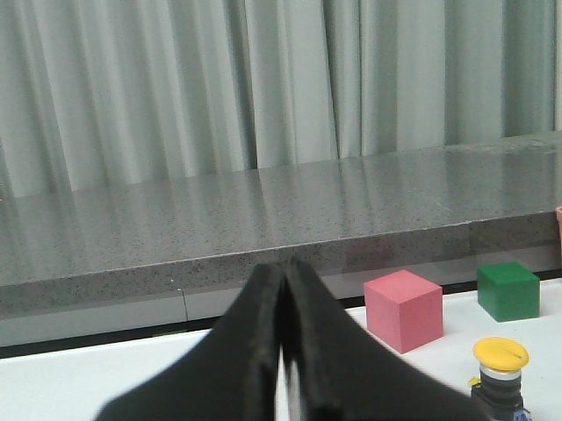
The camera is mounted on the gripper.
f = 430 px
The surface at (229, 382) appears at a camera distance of 63 mm.
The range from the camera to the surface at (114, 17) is 1086 mm.
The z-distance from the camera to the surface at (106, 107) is 1152 mm.
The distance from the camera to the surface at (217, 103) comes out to 1174 mm.
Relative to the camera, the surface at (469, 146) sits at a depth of 1135 mm.
